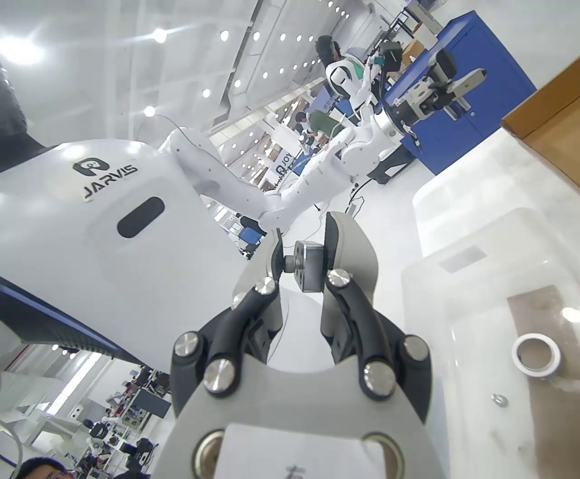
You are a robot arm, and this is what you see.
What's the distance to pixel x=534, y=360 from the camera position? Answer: Roughly 23.5 centimetres.
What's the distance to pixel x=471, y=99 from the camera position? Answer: Roughly 107.7 centimetres.
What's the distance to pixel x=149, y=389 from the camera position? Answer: Roughly 343.8 centimetres.
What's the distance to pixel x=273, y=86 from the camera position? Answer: Roughly 611.6 centimetres.
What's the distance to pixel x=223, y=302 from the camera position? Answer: Roughly 32.0 centimetres.
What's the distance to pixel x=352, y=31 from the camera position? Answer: Roughly 535.0 centimetres.
